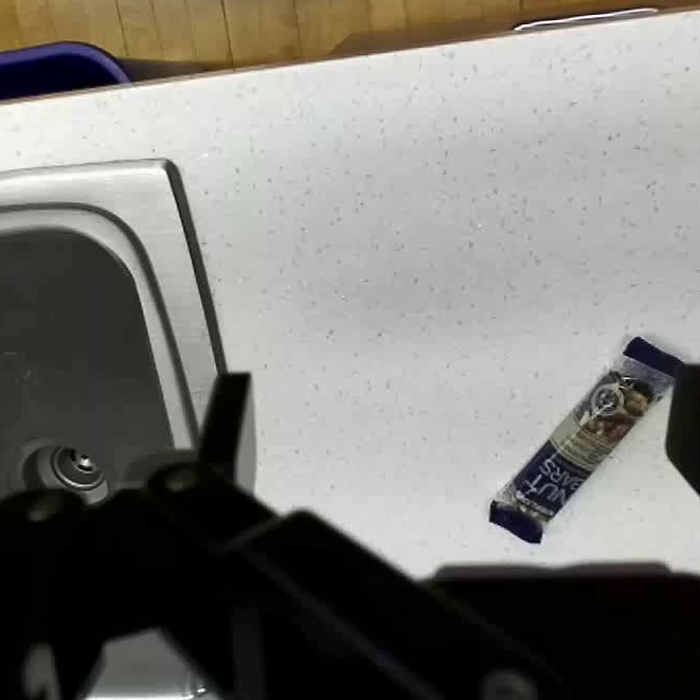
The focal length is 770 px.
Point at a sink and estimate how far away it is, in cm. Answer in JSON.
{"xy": [141, 184], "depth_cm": 47.1}
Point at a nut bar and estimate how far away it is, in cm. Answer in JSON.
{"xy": [584, 442], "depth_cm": 48.9}
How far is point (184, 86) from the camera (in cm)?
44.8
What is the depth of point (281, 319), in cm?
50.0
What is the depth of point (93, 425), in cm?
71.0
